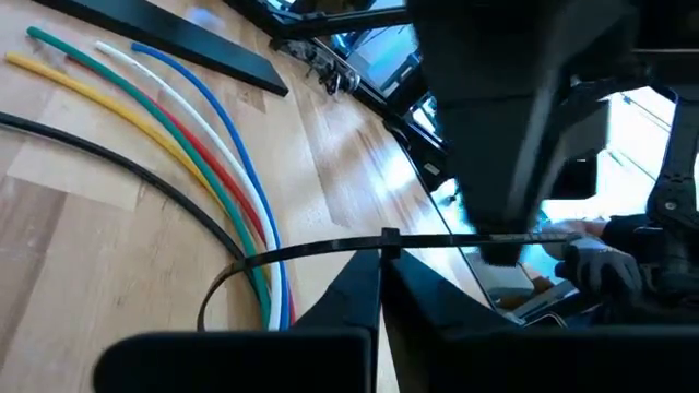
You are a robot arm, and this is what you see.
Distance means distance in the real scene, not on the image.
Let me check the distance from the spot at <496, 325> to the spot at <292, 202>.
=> Around 20.5cm
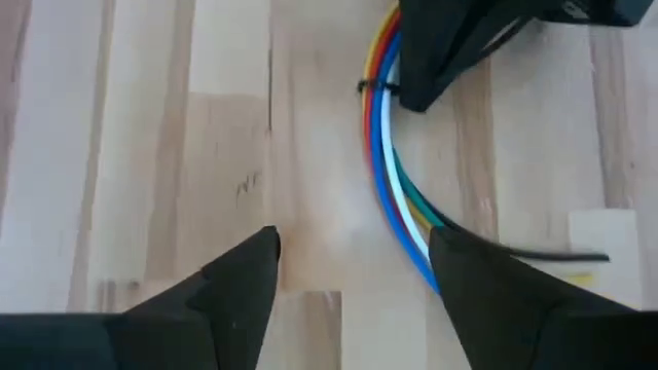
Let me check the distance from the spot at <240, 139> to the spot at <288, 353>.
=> Around 11.9cm
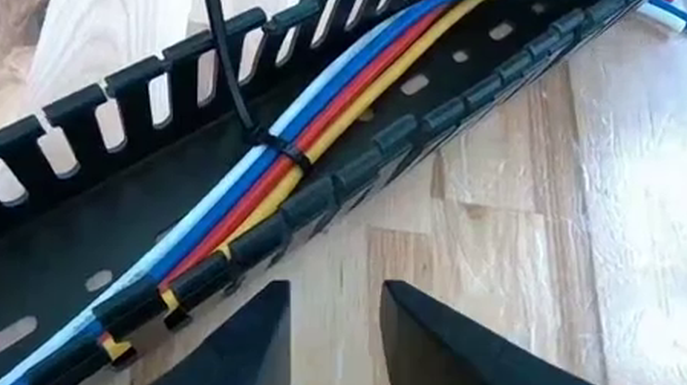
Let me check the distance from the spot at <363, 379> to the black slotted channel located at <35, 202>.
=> Around 10.2cm
